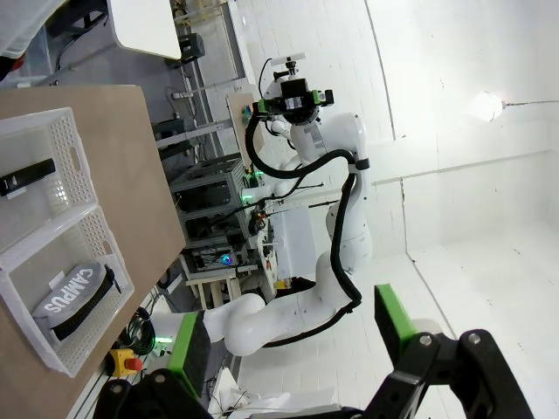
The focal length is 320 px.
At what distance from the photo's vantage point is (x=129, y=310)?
719 millimetres

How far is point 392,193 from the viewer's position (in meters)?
4.137

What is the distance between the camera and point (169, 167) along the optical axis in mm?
2833

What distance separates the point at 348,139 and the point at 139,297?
0.674m

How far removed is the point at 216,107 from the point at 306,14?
1673mm

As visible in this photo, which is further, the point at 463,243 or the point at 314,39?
the point at 463,243

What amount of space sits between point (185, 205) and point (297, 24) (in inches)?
101.73

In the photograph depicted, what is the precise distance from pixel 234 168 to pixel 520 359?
10.416 feet

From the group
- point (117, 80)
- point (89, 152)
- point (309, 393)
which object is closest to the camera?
point (89, 152)

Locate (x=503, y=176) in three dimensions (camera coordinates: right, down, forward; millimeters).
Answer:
(3286, -561, 3863)

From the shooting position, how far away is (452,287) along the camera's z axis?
343.1 cm

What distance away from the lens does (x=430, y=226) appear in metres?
4.257

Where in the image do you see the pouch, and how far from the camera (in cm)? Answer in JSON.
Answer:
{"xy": [78, 293], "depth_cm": 49.7}

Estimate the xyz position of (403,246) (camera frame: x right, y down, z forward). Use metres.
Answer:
(1.788, 0.466, 4.407)

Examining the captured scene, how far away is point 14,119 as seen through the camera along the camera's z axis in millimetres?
365

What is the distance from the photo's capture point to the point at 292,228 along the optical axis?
256.5cm

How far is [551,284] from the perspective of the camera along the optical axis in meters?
2.748

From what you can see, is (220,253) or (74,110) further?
(220,253)
